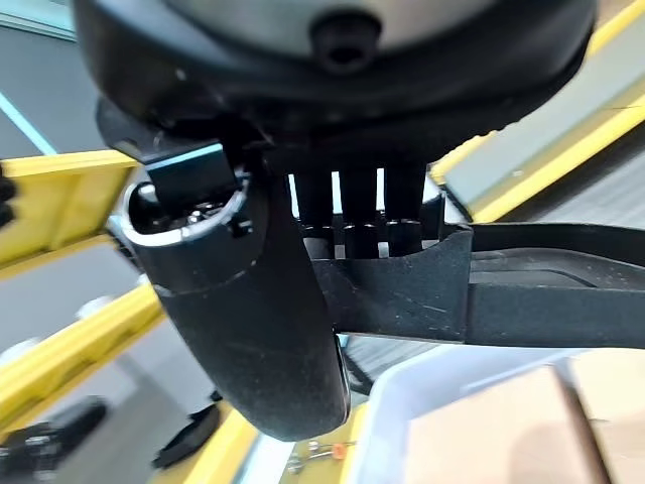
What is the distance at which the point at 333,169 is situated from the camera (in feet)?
0.229

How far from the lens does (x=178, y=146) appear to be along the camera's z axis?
0.057m

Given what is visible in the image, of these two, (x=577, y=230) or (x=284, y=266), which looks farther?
(x=577, y=230)

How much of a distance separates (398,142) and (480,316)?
0.198ft

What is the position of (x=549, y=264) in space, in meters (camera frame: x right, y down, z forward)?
(0.100, 0.006, 0.133)

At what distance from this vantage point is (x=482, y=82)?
0.165 ft

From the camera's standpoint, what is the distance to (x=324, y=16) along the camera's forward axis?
44mm

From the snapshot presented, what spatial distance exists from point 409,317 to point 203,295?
59mm

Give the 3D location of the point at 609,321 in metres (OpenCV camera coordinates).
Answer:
(0.090, 0.022, 0.095)

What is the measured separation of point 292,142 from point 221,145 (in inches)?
0.54

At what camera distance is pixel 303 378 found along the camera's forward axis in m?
0.080

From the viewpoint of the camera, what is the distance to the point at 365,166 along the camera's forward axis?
0.070m

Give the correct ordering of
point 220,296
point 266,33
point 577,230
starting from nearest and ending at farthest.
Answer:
point 266,33, point 220,296, point 577,230

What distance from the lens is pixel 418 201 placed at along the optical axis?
0.096 m

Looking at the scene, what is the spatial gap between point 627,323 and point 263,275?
114 mm

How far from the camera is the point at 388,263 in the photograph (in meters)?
0.089

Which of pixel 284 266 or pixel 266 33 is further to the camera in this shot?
pixel 284 266

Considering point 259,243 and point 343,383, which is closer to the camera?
point 259,243

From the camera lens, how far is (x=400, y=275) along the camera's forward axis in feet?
0.293

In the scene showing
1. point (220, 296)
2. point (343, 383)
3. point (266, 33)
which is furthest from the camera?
point (343, 383)

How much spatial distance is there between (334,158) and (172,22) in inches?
1.37

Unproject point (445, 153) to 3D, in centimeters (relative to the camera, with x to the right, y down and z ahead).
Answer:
(2.8, -2.2, 6.9)
